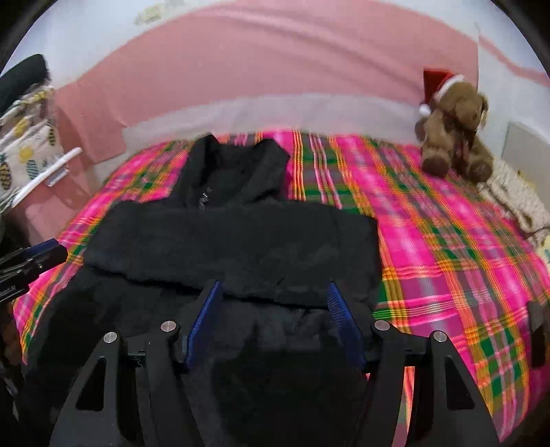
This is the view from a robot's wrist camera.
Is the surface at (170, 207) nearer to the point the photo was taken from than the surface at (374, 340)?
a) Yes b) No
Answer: b
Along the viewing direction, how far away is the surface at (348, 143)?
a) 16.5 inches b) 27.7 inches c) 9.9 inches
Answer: b
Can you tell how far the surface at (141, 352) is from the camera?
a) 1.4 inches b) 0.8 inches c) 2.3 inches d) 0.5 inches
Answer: c
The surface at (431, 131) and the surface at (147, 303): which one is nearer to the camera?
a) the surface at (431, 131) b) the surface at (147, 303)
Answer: b
